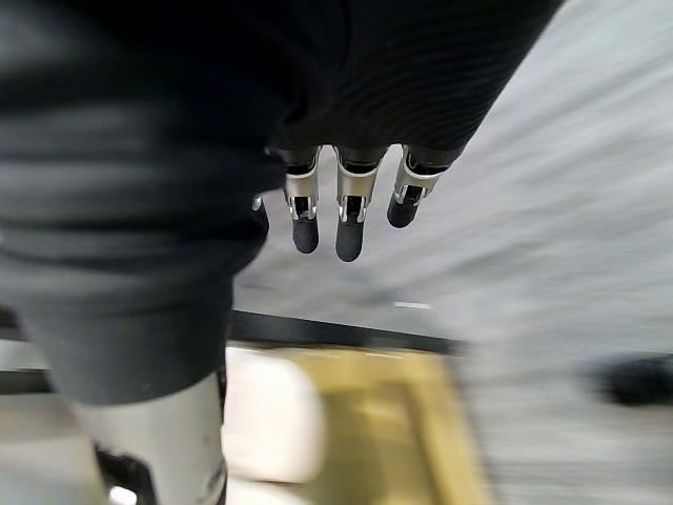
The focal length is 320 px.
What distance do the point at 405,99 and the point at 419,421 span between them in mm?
537

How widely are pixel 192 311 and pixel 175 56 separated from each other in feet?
0.121

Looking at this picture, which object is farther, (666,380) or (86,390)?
(666,380)

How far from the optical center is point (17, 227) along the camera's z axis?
3.8 centimetres

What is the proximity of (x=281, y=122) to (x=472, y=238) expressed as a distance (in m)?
0.615

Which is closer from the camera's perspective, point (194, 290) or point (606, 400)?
point (194, 290)

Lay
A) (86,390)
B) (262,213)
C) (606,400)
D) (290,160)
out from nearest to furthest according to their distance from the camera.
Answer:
(86,390) → (262,213) → (290,160) → (606,400)

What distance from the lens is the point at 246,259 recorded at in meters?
0.062

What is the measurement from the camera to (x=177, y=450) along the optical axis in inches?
2.42

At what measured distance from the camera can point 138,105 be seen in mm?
36

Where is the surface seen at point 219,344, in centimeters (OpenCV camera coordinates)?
(-2.1, 1.6, 6.2)

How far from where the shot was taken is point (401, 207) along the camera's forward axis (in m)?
0.161

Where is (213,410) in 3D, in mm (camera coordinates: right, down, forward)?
(-24, 31, 67)

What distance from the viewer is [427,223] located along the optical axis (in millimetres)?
662

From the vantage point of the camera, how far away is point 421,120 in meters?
0.070

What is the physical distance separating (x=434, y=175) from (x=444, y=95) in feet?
0.222

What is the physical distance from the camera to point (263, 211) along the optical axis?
7.9 centimetres

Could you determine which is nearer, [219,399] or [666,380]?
[219,399]

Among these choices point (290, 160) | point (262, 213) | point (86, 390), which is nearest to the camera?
point (86, 390)

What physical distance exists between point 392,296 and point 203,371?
64.5cm

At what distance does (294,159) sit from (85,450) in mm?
413

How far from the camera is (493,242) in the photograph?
0.574m

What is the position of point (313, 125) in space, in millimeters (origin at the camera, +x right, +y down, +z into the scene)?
(-3, -29, 67)
